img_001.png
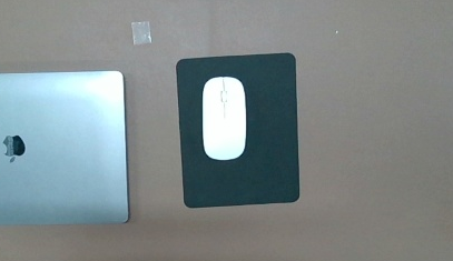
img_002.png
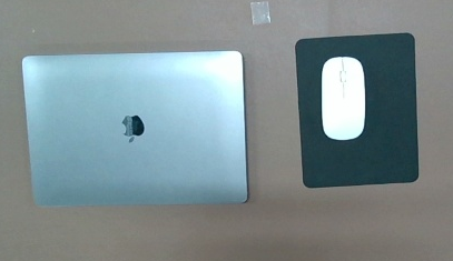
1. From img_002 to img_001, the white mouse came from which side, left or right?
Right
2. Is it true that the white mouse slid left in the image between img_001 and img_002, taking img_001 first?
No
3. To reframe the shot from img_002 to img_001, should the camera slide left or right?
Right
